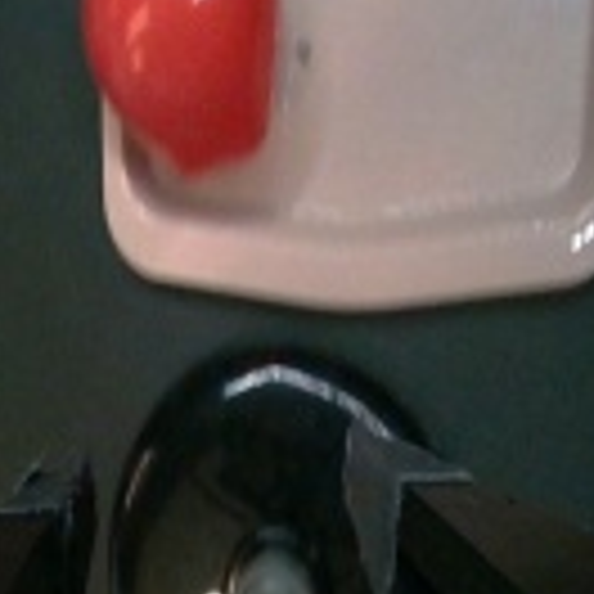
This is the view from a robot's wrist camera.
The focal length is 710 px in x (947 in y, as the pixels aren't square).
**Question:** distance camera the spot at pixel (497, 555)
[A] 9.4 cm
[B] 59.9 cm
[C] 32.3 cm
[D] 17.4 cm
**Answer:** A

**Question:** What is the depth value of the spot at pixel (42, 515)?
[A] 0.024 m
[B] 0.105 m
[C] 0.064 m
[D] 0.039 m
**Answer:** B

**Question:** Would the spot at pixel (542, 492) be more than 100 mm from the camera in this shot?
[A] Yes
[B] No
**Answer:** A

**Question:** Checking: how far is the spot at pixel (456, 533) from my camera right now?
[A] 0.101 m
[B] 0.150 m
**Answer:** A

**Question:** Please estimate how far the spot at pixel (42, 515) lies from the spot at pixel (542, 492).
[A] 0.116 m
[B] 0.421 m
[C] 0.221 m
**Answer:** C

